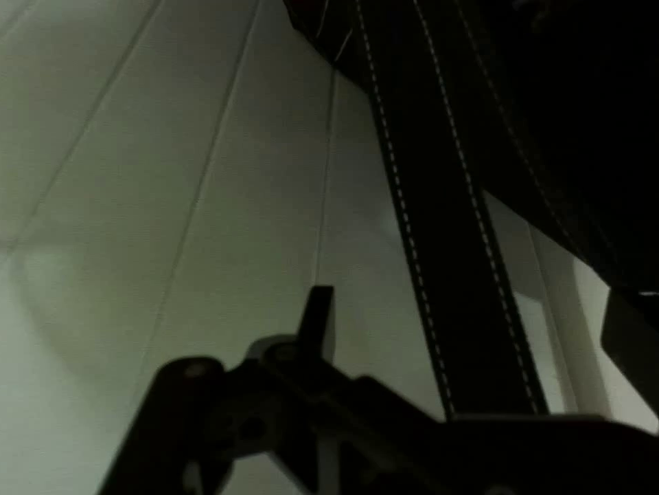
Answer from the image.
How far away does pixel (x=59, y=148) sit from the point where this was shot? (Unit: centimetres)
35.4 cm.
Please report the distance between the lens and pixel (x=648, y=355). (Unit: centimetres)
12.8 cm.
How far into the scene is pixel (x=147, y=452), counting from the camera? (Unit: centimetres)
8.7 cm.
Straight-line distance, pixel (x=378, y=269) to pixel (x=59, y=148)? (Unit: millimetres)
228 mm.
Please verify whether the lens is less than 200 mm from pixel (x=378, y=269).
No.
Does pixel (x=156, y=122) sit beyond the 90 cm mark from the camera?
No.
